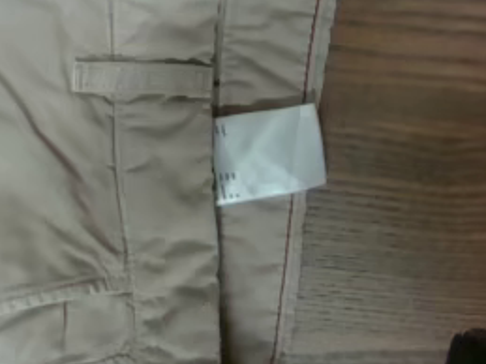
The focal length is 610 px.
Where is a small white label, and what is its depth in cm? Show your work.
Pixel: (267, 141)
Edges: (214, 162), (322, 146)
Apparent span = √((322 − 214)² + (162 − 146)²) = 109 px
True span ≈ 4.3 cm
Depth = focal length × true span ÷ apparent span = 610 × 4.3 ÷ 109 = 24.1 cm
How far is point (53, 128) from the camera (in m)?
0.266
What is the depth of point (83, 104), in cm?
25.9
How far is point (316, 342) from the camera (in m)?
0.270
